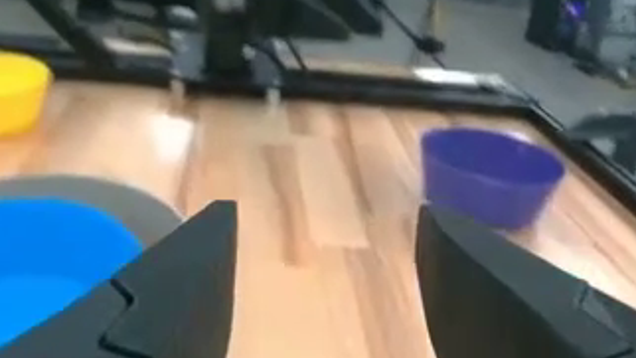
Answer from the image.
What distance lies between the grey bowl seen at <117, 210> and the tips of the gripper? Estimated at 297 millimeters.
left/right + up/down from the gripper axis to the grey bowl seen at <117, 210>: The gripper should go 108 millimeters left and 132 millimeters down.
